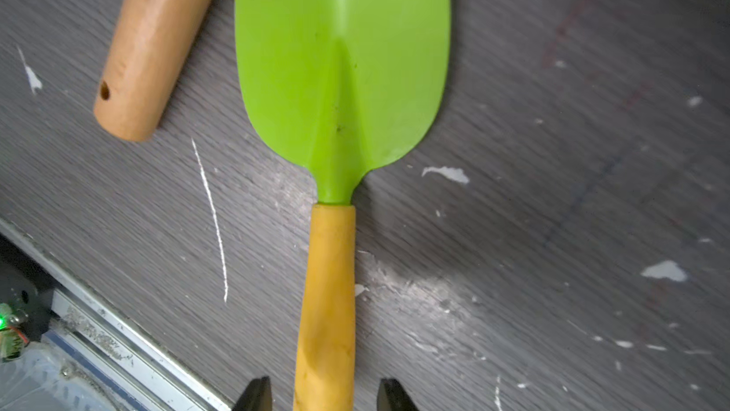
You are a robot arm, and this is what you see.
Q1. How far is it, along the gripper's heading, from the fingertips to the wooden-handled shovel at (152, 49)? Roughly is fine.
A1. about 6 cm

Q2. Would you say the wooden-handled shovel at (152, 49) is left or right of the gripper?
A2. left

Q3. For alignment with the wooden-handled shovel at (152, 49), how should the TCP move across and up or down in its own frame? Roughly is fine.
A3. 6 cm left; 9 cm up

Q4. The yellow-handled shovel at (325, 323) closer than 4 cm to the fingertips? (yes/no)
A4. yes

